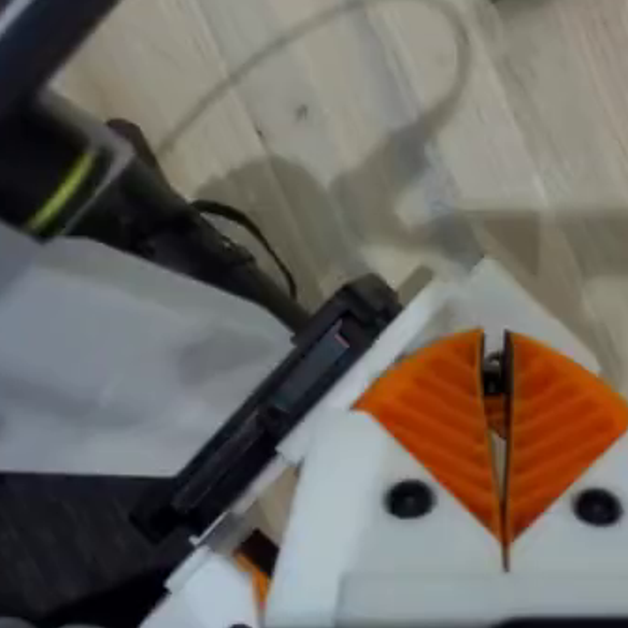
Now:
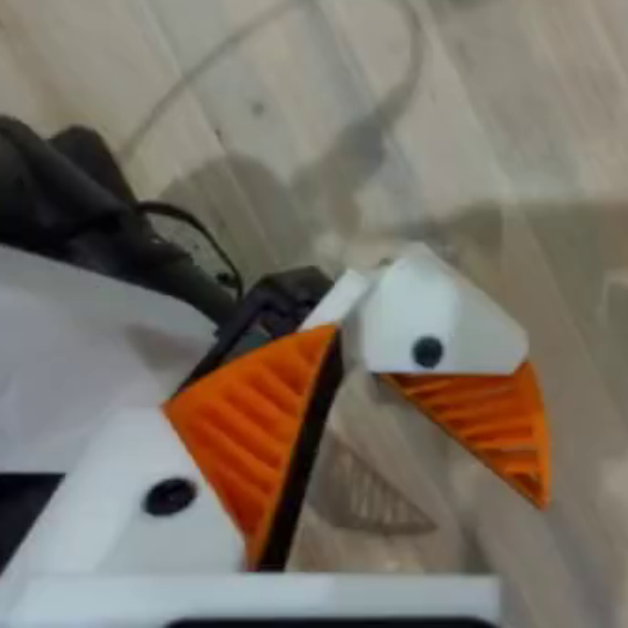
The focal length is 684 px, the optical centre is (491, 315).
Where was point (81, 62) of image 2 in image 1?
[125, 55]
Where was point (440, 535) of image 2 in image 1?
hidden
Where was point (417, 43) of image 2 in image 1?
[465, 56]
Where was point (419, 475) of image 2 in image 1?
hidden
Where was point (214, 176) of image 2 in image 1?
[254, 176]
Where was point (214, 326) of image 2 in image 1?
[289, 331]
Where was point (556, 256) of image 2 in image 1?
[591, 274]
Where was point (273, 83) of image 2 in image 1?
[319, 87]
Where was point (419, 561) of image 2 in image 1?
hidden
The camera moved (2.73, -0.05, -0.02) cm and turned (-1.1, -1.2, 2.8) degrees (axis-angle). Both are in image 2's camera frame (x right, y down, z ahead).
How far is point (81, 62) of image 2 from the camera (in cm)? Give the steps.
Same point in image 1: (125, 55)
Lens distortion: small
Without the rotation = (125, 55) rotated by (1.1, 1.2, -2.8) degrees = (128, 61)
Disparity in x = 128 - 81 = 47 px
Pixels from centre = 128 - 491 = -363 px
Depth = (focal length · move right - pixels from centre · move ahead) / disparity = (684 · 2.73 - (-363) · (-0.02)) / 47 = (1867.32 - 7.26) / 47 = 1860.06 / 47 = 39.6 cm
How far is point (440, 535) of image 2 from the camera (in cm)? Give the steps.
Same point in image 1: hidden, so can't triangulate
Depth ≈ 41.5 cm
